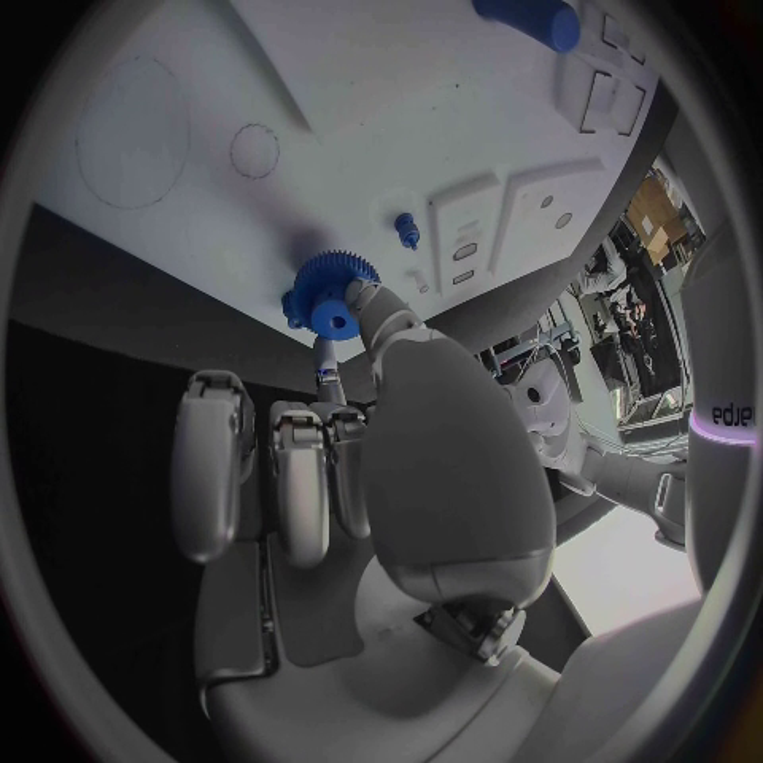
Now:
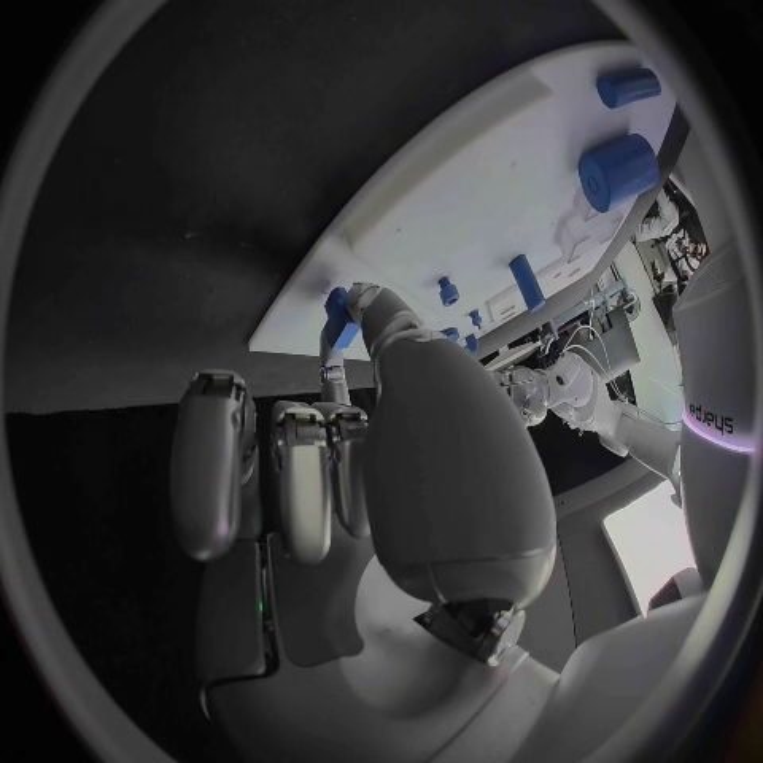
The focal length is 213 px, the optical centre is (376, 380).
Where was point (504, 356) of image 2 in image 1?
hidden
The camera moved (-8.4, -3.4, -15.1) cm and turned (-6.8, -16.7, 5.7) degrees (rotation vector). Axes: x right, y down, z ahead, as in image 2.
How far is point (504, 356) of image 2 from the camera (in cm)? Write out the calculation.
Same point in image 1: hidden, so can't triangulate
Depth by eye ~ 166.1 cm
